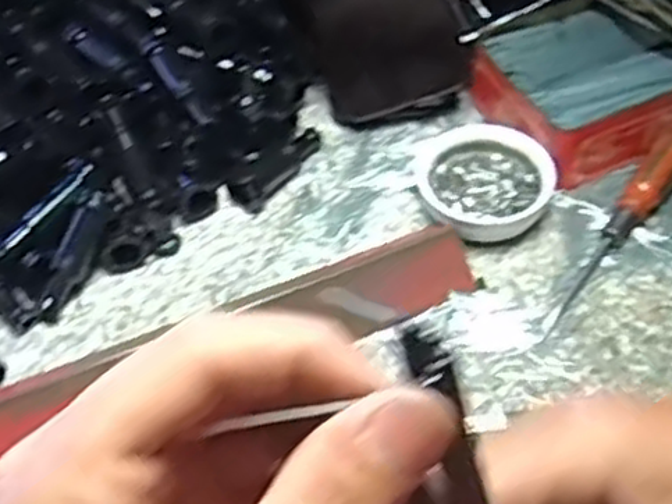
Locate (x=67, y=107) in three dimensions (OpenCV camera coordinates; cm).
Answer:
(-15.1, -8.1, 53.0)

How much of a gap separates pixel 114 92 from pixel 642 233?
30.6cm

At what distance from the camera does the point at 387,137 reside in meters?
0.572

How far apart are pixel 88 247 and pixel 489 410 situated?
0.723 feet

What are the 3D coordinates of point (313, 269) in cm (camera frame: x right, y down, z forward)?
(-1.2, 0.9, 50.4)

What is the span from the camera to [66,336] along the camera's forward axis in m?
0.484

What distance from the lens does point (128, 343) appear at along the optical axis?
0.481m

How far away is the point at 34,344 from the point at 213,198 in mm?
125

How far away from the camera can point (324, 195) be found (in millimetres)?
541

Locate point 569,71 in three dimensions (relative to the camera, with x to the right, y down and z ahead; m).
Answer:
(0.138, -0.107, 0.546)

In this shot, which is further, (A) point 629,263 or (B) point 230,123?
(B) point 230,123

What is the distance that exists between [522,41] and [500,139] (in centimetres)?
6.9

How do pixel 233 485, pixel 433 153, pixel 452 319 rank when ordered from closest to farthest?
1. pixel 233 485
2. pixel 452 319
3. pixel 433 153

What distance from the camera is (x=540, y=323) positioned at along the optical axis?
18.69 inches

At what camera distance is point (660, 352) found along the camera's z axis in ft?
1.515

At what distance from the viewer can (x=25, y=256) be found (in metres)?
0.485

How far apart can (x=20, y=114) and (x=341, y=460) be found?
0.406 meters

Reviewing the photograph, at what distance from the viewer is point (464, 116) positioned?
1.893 ft

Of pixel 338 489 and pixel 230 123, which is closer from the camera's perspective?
pixel 338 489

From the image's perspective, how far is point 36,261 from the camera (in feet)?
1.603

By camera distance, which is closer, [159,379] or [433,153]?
[159,379]

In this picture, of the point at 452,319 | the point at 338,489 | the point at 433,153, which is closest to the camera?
the point at 338,489

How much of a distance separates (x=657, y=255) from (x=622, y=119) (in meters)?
0.079
